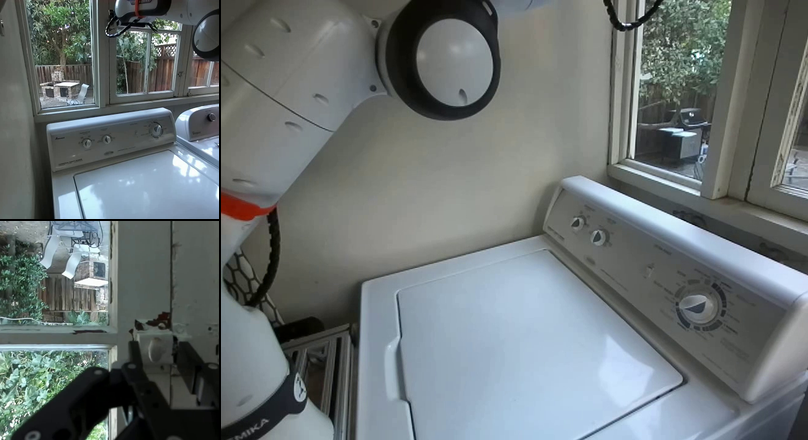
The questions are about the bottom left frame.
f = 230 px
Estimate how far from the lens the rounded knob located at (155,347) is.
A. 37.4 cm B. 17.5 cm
B.
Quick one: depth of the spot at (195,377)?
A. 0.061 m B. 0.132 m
B.
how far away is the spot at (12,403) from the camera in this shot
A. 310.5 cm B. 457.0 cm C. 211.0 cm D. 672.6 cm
A.
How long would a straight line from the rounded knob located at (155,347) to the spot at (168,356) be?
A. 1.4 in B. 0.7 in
B.
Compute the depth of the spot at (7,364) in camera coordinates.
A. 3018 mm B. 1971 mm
A.
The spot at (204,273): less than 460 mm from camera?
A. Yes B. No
A.
